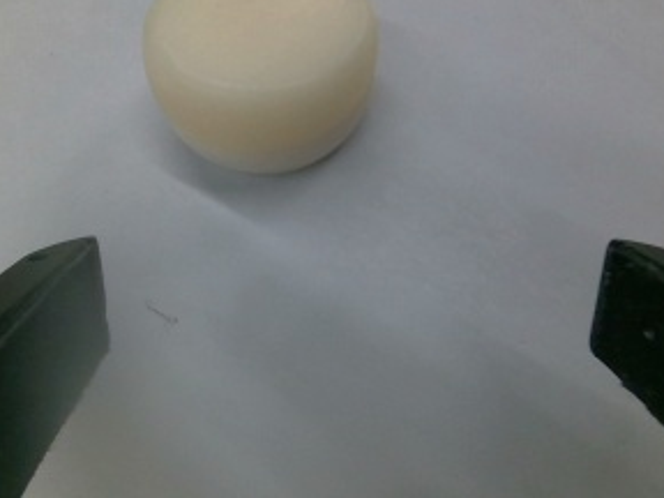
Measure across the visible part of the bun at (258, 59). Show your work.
Actual span ≈ 6.1 cm
Opposite edges: (146, 59), (374, 59)
Apparent span = 374 - 146 = 228 px
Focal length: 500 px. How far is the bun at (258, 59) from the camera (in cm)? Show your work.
Depth = focal length * actual span / apparent span = 500 * 6.1 / 228 = 13.4 cm
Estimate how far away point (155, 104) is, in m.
0.17
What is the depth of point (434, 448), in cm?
11.7
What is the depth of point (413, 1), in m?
0.18
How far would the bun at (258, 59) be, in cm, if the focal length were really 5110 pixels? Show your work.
Depth = focal length * actual span / apparent span = 5110 * 6.1 / 228 = 136.7 cm
